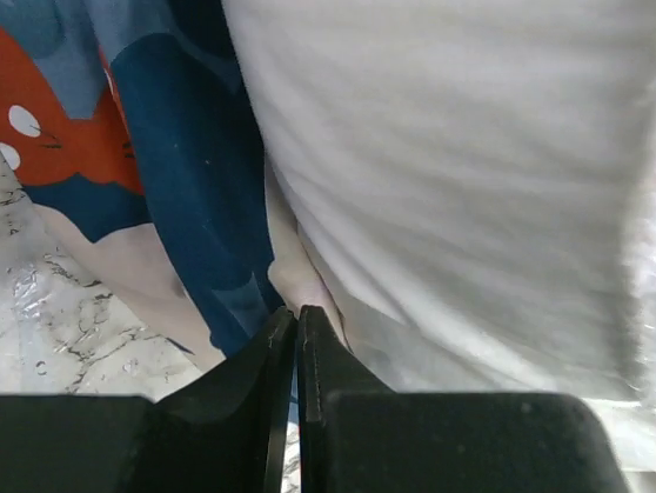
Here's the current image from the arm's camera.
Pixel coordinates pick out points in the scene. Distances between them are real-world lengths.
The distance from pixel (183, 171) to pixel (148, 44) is three centimetres.
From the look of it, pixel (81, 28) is eleven centimetres from the camera.
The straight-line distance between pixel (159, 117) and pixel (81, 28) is three centimetres.
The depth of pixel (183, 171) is twelve centimetres.
